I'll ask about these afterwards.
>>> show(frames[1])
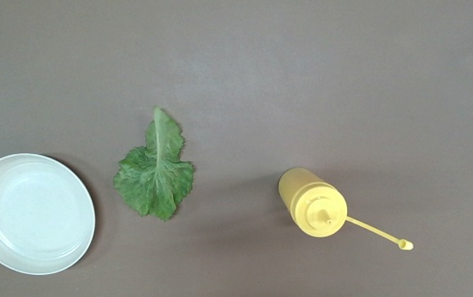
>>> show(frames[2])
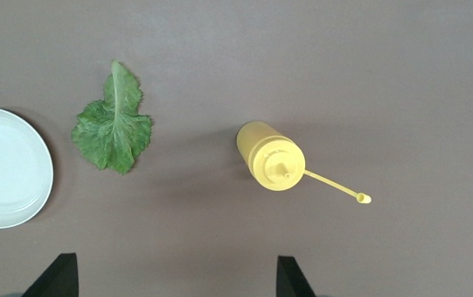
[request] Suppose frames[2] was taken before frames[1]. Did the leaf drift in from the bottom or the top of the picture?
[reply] The top.
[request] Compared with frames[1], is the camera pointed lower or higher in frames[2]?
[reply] Lower.
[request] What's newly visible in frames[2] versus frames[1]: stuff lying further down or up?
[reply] Down.
